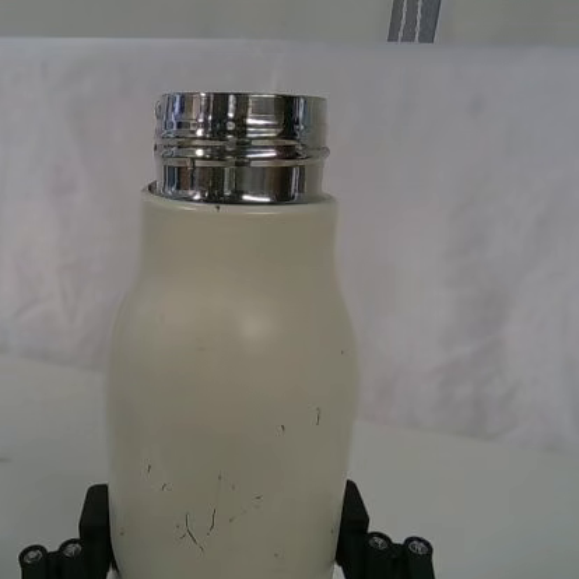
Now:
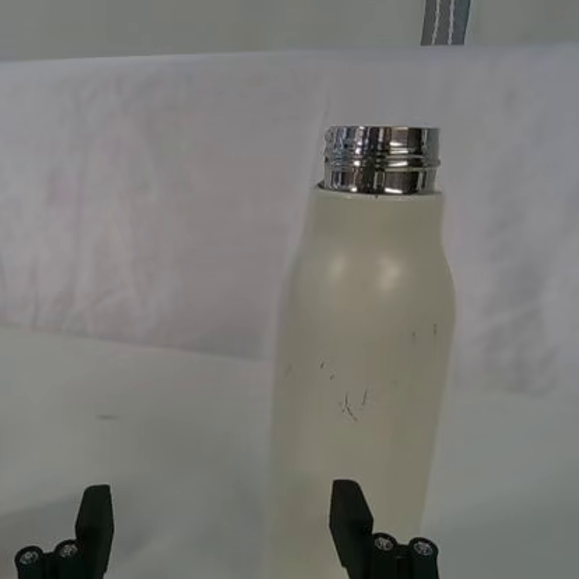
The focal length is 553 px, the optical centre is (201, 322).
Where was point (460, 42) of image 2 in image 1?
[427, 42]
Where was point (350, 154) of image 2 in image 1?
moved
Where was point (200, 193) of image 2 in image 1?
[132, 196]
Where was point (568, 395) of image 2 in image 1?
[531, 440]
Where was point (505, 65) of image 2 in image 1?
[473, 66]
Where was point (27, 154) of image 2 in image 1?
out of view
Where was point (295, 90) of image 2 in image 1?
[239, 84]
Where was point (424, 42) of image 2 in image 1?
[388, 41]
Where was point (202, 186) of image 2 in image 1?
[134, 188]
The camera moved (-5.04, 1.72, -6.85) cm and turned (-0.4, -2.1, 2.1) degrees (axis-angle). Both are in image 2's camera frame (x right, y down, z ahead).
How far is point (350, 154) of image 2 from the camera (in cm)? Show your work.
Match in image 1: it moved, so can't triangulate
Depth ≈ 19.4 cm
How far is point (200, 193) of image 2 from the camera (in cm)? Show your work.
Match in image 1: (132, 196)
Lens distortion: small
Without the rotation = (132, 196) rotated by (0.4, 2.1, -2.1) degrees = (148, 195)
Disparity in x = 148 − 200 = -52 px
Pixels from centre = 148 − 201 = -53 px
Depth = (focal length × move right − pixels from centre × move ahead) ÷ disparity = (553 × (-5.04) − (-53) × (-6.85)) ÷ (-52) = (-2787.12 − 363.05) ÷ (-52) = -3150.17 ÷ (-52) = 60.6 cm
